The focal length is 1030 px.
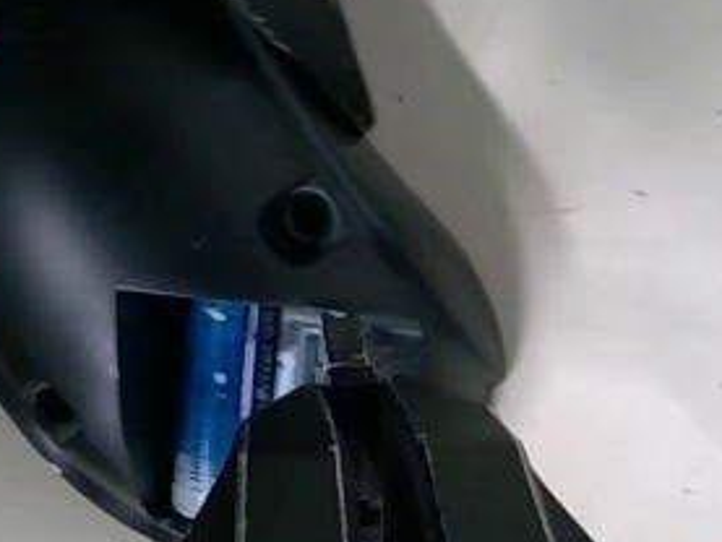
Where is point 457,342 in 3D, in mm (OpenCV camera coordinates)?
(12, 9, 129)

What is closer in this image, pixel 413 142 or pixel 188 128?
pixel 188 128

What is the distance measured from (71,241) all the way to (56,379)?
19 millimetres

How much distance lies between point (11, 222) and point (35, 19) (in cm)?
2.5

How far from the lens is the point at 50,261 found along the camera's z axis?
12.3cm

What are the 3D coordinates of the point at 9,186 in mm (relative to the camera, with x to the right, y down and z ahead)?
(-44, -11, 123)

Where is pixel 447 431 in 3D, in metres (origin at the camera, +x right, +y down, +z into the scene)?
(0.007, 0.013, 0.079)

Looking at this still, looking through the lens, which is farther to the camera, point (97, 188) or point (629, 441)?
point (629, 441)

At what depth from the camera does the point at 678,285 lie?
13.7 cm

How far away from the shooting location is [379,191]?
0.405 feet

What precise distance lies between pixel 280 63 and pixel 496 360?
0.048m

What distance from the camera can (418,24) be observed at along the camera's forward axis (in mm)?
137

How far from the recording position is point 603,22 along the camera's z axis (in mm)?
133

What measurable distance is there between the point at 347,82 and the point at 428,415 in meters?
0.054

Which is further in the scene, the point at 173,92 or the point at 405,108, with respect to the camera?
the point at 405,108

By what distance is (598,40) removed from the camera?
0.134 meters

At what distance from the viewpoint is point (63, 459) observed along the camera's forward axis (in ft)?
0.435

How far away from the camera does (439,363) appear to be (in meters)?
0.129

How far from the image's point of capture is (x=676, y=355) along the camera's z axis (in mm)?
138

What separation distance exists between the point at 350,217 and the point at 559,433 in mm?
46

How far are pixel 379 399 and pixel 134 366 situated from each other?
1.52 inches
